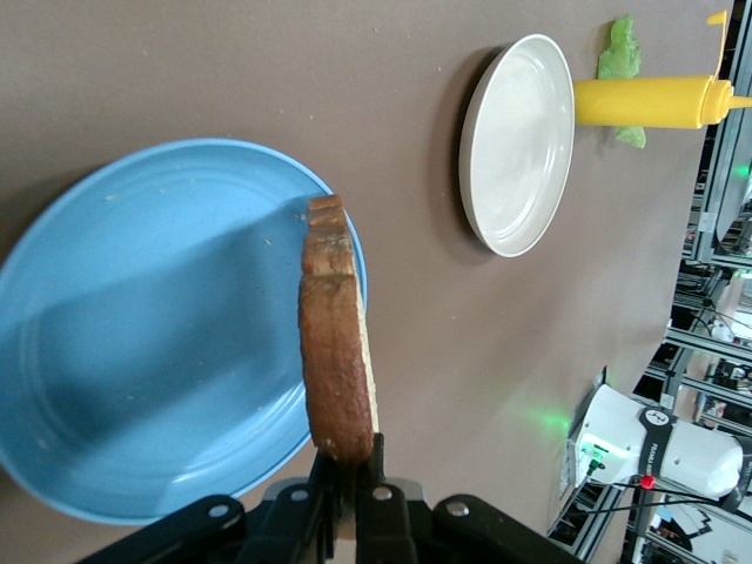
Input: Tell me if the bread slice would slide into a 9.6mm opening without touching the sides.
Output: no
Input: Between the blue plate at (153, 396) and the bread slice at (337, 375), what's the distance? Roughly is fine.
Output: 141mm
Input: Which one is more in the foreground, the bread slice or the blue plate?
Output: the bread slice
